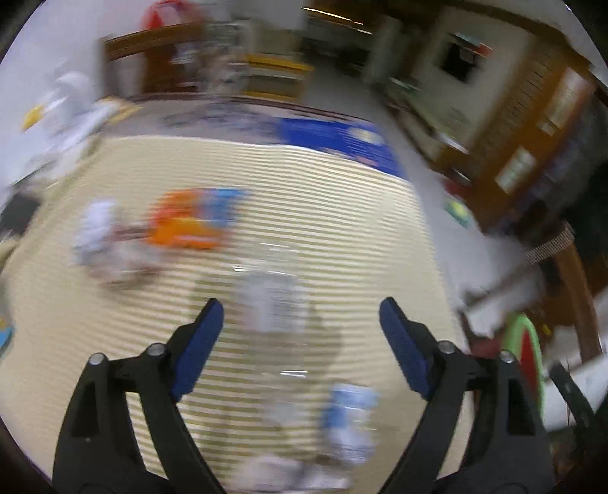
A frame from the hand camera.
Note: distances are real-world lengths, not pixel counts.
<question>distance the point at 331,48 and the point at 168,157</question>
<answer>Somewhere around 18.9 ft.</answer>
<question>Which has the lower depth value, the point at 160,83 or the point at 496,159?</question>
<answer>The point at 160,83, I think.</answer>
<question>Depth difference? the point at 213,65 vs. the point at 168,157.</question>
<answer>About 2.1 ft.</answer>
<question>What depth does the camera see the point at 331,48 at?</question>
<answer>13.4 ft from the camera.</answer>
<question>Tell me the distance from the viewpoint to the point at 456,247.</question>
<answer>That's 5.2 ft.</answer>
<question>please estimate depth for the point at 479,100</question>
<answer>5.6 ft, roughly.</answer>
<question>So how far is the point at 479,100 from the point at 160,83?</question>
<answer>Estimated: 9.5 ft.</answer>
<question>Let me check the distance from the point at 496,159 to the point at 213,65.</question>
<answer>8.2 ft</answer>
